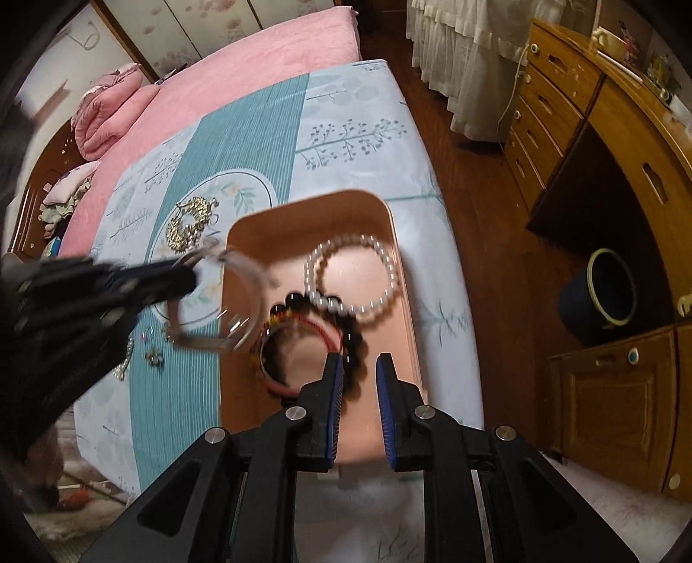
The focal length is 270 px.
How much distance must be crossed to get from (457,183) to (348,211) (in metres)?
0.98

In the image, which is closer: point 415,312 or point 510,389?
point 415,312

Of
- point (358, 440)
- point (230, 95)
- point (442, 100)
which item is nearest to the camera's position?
point (358, 440)

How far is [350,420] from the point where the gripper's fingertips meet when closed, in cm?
7.5

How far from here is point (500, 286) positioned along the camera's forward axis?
83.8cm

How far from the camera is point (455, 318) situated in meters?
0.19

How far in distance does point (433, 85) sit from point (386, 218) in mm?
1520

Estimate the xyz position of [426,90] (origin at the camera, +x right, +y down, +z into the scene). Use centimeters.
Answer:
(42.7, -126.2, 120.9)

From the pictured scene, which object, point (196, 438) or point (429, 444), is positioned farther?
point (196, 438)

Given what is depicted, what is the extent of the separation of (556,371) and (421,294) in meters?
0.83

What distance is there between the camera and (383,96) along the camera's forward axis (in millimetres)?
283

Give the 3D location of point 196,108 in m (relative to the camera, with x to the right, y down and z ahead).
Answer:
(-0.618, -0.733, 0.683)

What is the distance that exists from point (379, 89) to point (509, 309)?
31.19 inches

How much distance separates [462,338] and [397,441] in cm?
13.5

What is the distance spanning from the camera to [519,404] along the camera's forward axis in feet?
2.34

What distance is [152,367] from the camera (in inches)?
9.09

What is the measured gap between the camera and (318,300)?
199 mm

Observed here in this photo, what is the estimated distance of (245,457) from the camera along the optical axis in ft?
0.21

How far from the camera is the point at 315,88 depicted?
32.0 centimetres

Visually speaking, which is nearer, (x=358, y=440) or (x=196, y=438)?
(x=358, y=440)

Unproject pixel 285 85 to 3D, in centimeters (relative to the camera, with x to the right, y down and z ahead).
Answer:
(-12.6, -37.7, 34.5)

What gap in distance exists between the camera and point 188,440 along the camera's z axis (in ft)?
0.65

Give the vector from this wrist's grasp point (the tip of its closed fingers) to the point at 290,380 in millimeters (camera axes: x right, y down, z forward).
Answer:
(-53, 27, 68)

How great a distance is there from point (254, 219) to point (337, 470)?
0.687 ft

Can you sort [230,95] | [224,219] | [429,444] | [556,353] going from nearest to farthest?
[429,444]
[224,219]
[230,95]
[556,353]

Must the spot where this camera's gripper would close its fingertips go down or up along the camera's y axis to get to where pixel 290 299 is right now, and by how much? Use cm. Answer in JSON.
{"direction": "up", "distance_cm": 3.6}

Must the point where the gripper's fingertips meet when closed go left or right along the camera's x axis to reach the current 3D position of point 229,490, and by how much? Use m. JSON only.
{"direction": "left", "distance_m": 0.037}
